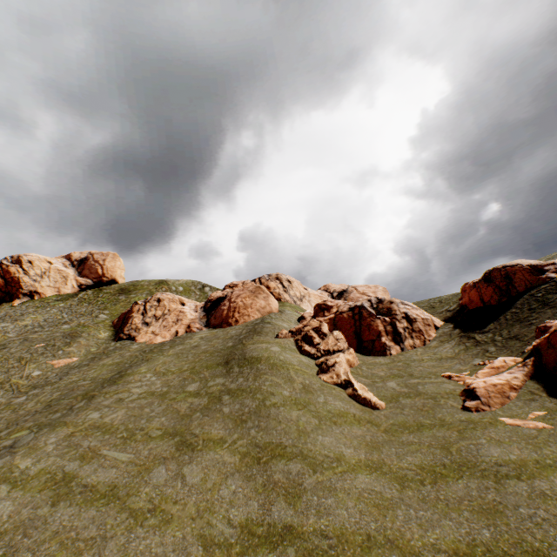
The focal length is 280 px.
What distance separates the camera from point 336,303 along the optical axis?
31188 millimetres

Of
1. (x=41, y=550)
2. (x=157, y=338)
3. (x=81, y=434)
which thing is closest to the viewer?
(x=41, y=550)

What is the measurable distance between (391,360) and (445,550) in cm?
1609

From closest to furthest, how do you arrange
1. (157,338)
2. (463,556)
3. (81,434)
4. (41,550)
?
(463,556)
(41,550)
(81,434)
(157,338)

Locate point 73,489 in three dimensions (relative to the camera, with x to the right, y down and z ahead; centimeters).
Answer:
(-774, 797, 1052)

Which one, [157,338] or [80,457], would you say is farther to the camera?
[157,338]

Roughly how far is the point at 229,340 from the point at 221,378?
24.1ft

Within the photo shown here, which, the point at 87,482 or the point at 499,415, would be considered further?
the point at 499,415

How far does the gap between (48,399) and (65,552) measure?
15515mm

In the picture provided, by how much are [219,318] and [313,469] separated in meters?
24.5

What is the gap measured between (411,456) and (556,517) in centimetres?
428

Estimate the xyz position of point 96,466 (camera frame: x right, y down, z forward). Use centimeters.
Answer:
(-762, 787, 1163)

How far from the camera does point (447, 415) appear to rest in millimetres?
13609

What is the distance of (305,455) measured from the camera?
11.5 meters

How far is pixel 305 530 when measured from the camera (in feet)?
27.8

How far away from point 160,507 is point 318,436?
671 centimetres

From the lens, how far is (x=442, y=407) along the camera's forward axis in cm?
1443

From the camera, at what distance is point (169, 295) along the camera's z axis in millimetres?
41250

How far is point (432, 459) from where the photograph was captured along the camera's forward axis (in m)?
10.9

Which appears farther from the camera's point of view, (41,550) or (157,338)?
(157,338)

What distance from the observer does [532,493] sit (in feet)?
27.9

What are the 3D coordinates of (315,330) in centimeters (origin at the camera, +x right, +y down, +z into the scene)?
(308, 431, 2317)

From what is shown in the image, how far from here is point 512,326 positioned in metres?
20.7
